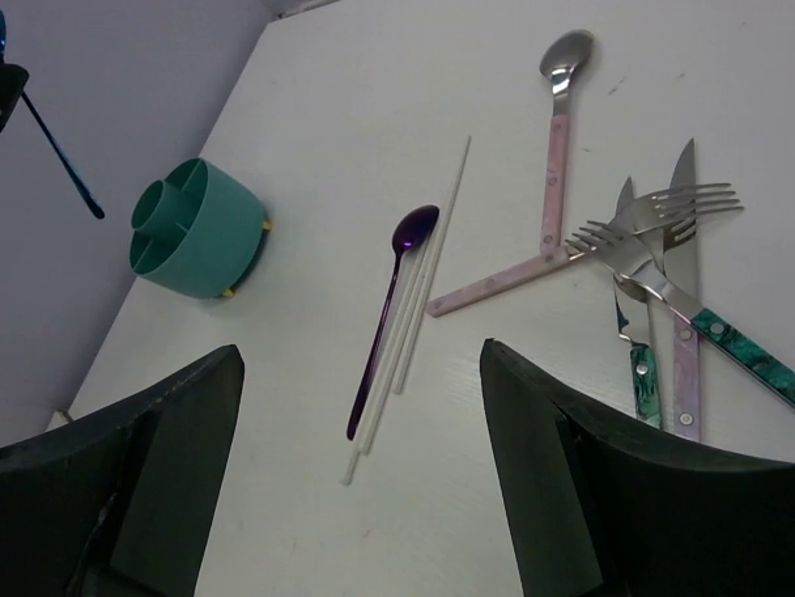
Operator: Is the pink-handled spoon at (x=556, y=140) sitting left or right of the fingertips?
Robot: Right
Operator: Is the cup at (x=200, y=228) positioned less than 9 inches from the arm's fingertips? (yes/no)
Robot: No
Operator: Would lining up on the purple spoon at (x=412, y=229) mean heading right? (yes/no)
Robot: Yes
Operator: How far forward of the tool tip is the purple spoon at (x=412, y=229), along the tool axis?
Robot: 23.5 centimeters
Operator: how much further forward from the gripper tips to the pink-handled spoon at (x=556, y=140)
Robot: 24.7 centimeters
